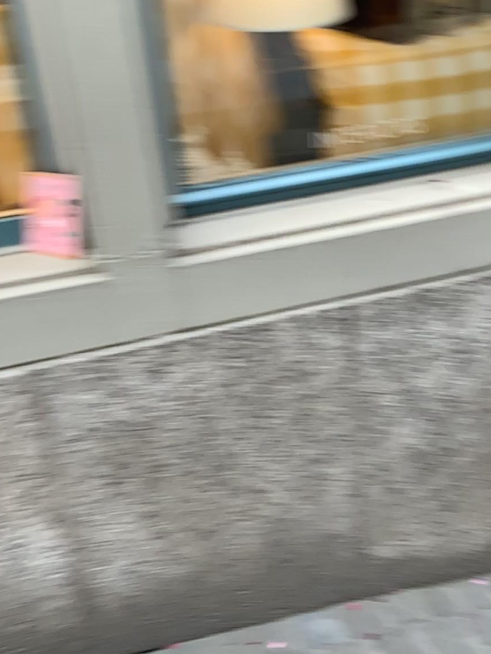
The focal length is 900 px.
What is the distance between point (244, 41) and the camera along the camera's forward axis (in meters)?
2.03

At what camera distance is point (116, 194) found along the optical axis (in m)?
1.61

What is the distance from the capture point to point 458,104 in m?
1.93

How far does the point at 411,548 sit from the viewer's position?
6.87ft

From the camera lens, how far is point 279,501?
194cm

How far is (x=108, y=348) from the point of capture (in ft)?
5.60

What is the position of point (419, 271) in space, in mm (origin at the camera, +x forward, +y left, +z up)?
(1814, -354, 113)

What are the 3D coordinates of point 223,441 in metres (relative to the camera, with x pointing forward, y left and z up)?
(1.84, 0.04, -0.23)

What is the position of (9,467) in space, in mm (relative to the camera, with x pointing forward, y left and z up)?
(1744, 444, -266)

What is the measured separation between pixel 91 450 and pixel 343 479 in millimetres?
552

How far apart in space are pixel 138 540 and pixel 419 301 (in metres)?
0.76

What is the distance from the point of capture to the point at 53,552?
72.7 inches

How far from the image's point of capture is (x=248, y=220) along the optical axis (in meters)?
1.75

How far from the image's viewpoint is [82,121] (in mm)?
1567
